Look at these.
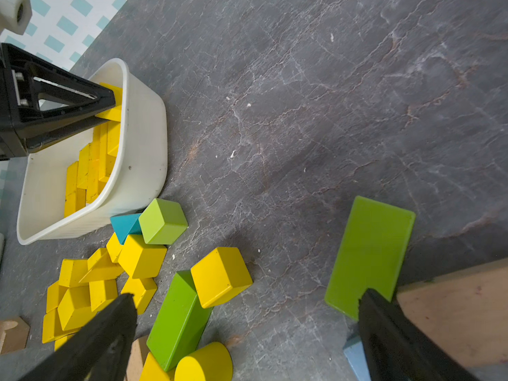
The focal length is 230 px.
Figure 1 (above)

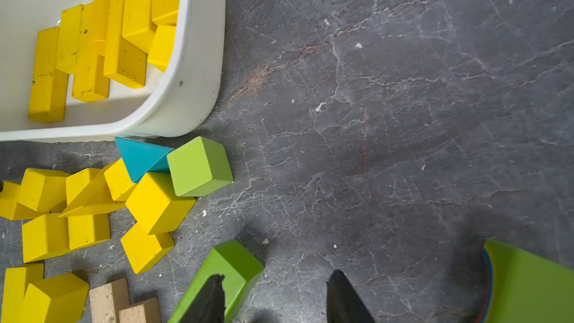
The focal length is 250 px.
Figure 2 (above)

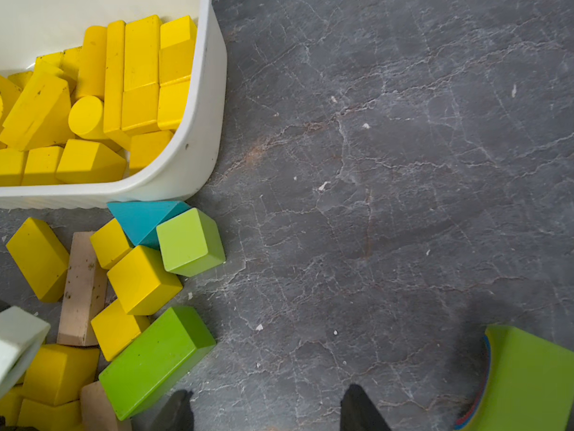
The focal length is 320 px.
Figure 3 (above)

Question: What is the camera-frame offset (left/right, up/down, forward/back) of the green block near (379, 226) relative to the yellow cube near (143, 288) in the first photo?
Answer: Right 0.168 metres, up 0.076 metres and back 0.105 metres.

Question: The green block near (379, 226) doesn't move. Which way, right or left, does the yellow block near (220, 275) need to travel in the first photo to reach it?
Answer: Right.

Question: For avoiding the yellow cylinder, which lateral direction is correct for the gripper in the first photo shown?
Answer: Right.

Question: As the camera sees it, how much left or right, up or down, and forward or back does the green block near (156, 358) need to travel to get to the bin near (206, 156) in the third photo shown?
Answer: Right 0.025 metres, up 0.115 metres and forward 0.023 metres.

